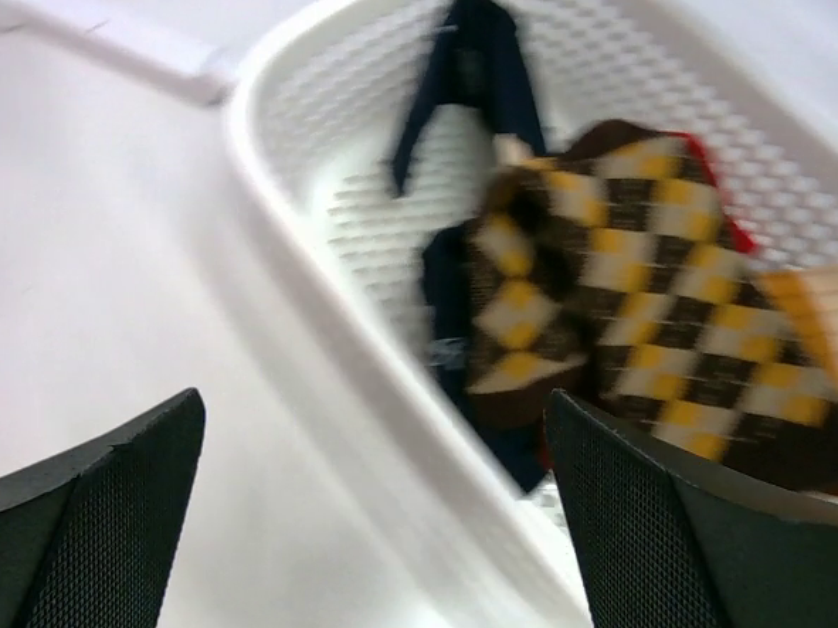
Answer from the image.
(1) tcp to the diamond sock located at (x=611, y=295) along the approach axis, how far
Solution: Roughly 7.0 cm ahead of the tips.
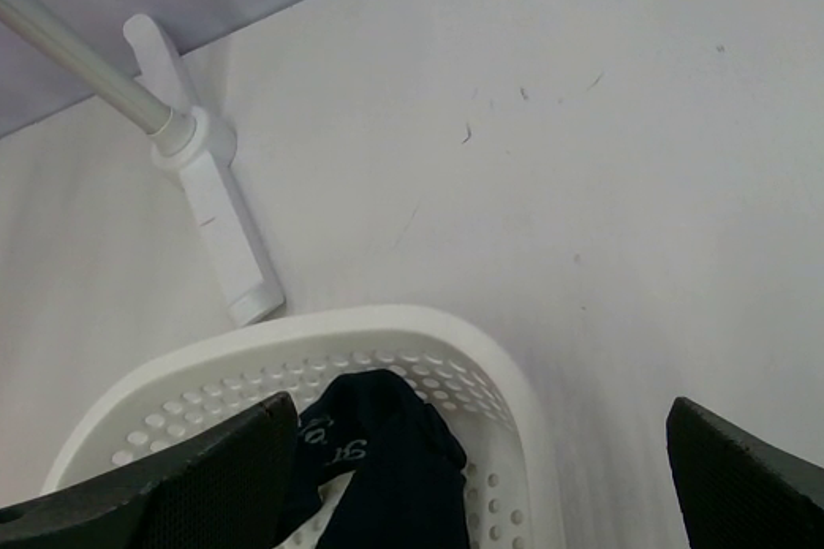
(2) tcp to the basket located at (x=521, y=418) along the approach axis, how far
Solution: Roughly 3.0 cm ahead of the tips.
